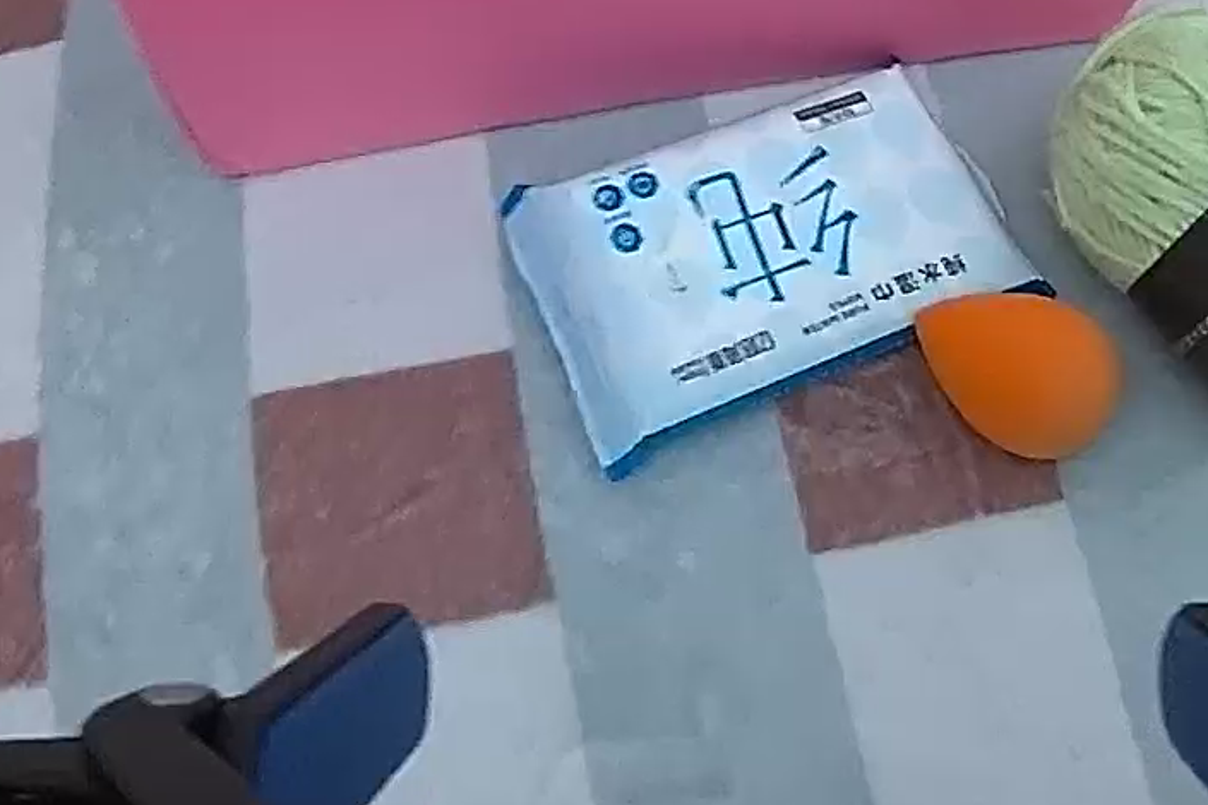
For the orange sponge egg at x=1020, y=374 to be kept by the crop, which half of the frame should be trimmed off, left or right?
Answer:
left
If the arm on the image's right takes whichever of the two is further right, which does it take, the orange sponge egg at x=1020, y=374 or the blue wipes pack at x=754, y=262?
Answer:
the orange sponge egg
